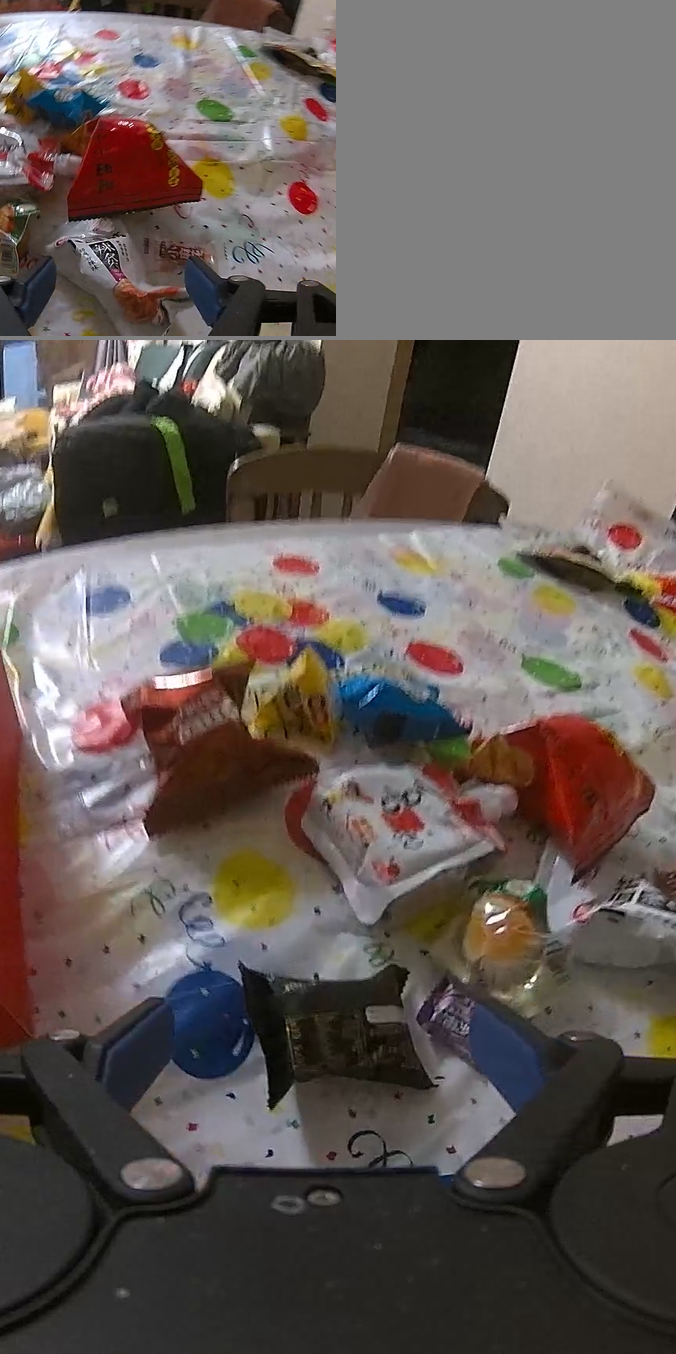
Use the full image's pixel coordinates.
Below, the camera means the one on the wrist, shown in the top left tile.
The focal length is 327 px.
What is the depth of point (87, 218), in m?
0.236
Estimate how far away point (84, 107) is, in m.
0.320
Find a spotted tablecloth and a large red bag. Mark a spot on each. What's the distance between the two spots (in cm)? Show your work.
Spotted tablecloth: pixel (319, 265), depth: about 23.8 cm
Large red bag: pixel (132, 173), depth: about 23.7 cm
Gap in the image plane: about 18.0 cm
Depth gap = 23.8 - 23.7 = 0.1 cm
Distance = sqrt(gap in the image plane^2 + depth gap^2) = sqrt(18.0^2 + 0.1^2) = 18.0 cm
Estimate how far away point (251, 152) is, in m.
0.318
